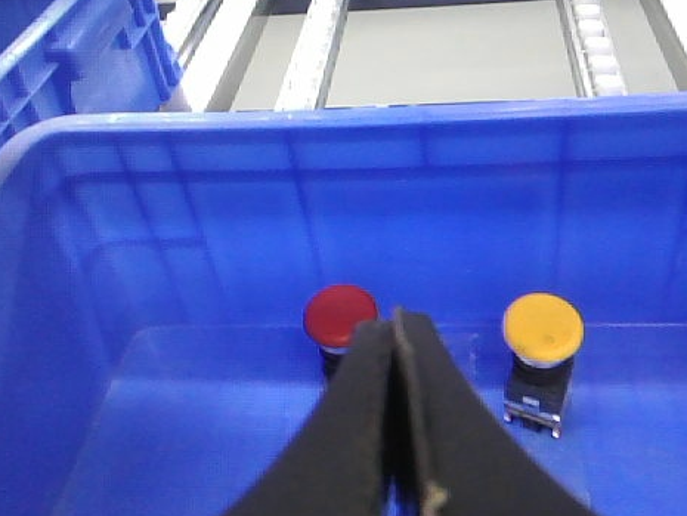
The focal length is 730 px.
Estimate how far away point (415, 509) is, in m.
0.082
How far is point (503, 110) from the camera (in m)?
0.361
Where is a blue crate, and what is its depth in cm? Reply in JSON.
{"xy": [24, 51], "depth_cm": 47.0}
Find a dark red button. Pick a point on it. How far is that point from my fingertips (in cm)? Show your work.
Where the fingertips would meet: pixel (397, 373), depth ≈ 11.7 cm
Dark red button: pixel (340, 308), depth ≈ 38.2 cm
Forward = object depth - fingertip depth = 38.2 - 11.7 = 26.5 cm
Right of the fingertips ≈ -2.3 cm
Down from the fingertips ≈ 3.9 cm
Distance = √(forward² + right² + down²) = √(26.5² + (-2.3)² + 3.9²) = 26.9 cm
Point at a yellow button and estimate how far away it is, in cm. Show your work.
Position in the image: (542, 330)
Opposite edges: (504, 328), (582, 328)
Span in pixels = 582 - 504 = 78 px
True span ≈ 3.8 cm
Distance from the camera = focal length · true span / span in pixels = 730 · 3.8 / 78 = 35.6 cm
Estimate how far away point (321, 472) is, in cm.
7.3
